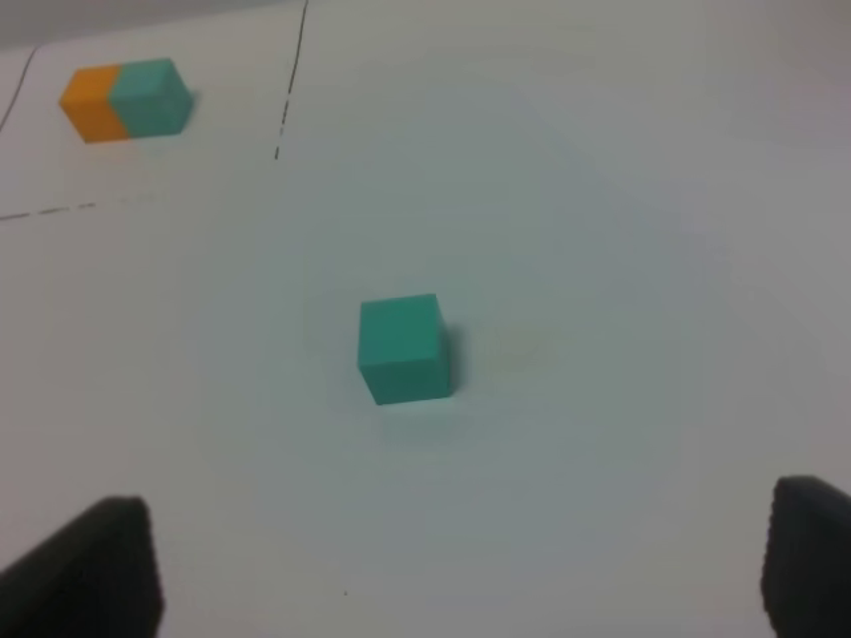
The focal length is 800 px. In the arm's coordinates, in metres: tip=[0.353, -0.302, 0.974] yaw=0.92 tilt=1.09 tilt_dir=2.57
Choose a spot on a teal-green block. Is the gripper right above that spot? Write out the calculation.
Teal-green block: at (403, 347)
Spot straight below the gripper: below the picture
Gap right in the picture ≈ -0.044 m
Gap up in the picture ≈ 0.198 m
Picture right, in the arm's axes = (cos(yaw), sin(yaw)) = (cos(0.92), sin(0.92)) = (0.606, 0.796)
Picture up, in the arm's axes = (-sin(yaw), cos(yaw)) = (-0.796, 0.606)
Move = gap right × picture right + gap up × picture up = -0.044 × (0.606, 0.796) + 0.198 × (-0.796, 0.606) = (-0.184, 0.085) m
Target = tip + move = (0.353, -0.302) + (-0.184, 0.085) = (0.169, -0.217) m
Distance to move = √((-0.184)² + 0.085²) = 0.203 m
Lined up (within 0.02 m)? 0.203 ≥ 0.02, so no
